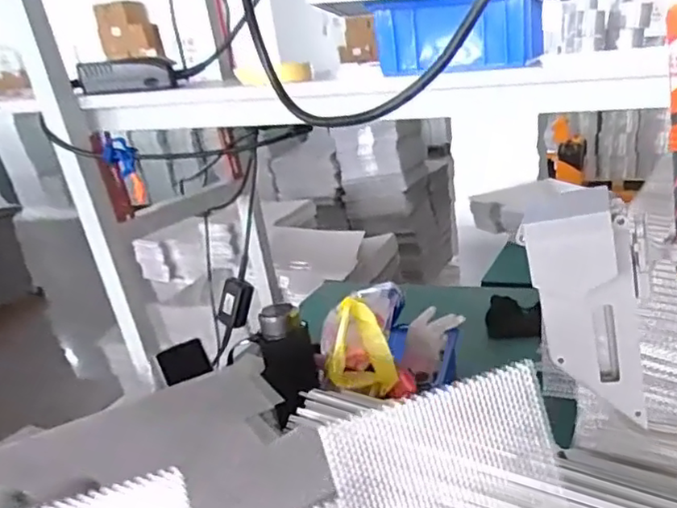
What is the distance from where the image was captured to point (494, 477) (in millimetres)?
632

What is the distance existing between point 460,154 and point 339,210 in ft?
2.830

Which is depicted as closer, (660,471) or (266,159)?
(660,471)

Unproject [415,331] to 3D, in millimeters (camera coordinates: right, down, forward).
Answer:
(148, 149, 1108)

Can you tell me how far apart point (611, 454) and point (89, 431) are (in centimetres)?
63.3

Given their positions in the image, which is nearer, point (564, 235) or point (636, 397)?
point (564, 235)

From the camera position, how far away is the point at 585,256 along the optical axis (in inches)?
13.86

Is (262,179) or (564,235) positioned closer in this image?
(564,235)

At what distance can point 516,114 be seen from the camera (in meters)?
2.088

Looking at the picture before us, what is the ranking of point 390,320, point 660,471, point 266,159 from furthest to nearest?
point 266,159
point 390,320
point 660,471

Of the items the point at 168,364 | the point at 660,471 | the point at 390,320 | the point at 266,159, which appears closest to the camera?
the point at 660,471

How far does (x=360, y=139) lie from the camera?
2.743 metres

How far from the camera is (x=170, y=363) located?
945 mm

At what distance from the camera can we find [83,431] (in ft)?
2.575

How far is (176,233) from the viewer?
256.3 centimetres

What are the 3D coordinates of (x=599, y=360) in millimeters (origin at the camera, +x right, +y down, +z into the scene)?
(189, 77, 396)

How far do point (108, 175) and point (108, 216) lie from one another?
0.175ft

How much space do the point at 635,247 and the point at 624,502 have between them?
38.3 centimetres

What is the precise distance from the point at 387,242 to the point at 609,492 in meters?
1.799

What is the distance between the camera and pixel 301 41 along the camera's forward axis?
2.720 ft

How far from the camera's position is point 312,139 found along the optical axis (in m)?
2.762

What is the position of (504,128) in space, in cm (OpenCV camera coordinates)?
(60.5, -44.5, 213.2)

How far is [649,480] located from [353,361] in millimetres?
545
